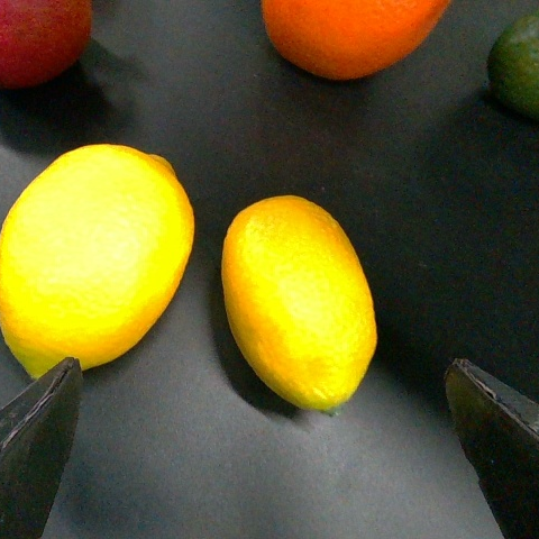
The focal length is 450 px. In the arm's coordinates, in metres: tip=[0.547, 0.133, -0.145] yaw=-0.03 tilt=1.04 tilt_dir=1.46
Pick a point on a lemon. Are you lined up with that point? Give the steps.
Lemon: pixel (92, 253)
Spot straight below the gripper: (213, 434)
Error right in the picture ≈ -0.045 m
Error up in the picture ≈ 0.043 m
Picture right, in the arm's axes = (cos(yaw), sin(yaw)) = (cos(-0.03), sin(-0.03)) = (1.000, -0.030)
Picture up, in the arm's axes = (-sin(yaw), cos(yaw)) = (0.030, 1.000)
Move = error right × picture right + error up × picture up = -0.045 × (1.000, -0.030) + 0.043 × (0.030, 1.000) = (-0.044, 0.044) m
Target = tip + move = (0.547, 0.133) + (-0.044, 0.044) = (0.503, 0.177) m
Distance to move = √((-0.044)² + 0.044²) = 0.062 m
Lined up (within 0.02 m)? 0.062 ≥ 0.02, so no
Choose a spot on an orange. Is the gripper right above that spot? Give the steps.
Orange: pixel (339, 39)
Spot straight below the gripper: (213, 434)
Error right in the picture ≈ 0.049 m
Error up in the picture ≈ 0.170 m
Picture right, in the arm's axes = (cos(yaw), sin(yaw)) = (cos(-0.03), sin(-0.03)) = (1.000, -0.030)
Picture up, in the arm's axes = (-sin(yaw), cos(yaw)) = (0.030, 1.000)
Move = error right × picture right + error up × picture up = 0.049 × (1.000, -0.030) + 0.170 × (0.030, 1.000) = (0.054, 0.169) m
Target = tip + move = (0.547, 0.133) + (0.054, 0.169) = (0.601, 0.302) m
Distance to move = √(0.054² + 0.169²) = 0.177 m
Lined up (within 0.02 m)? 0.177 ≥ 0.02, so no
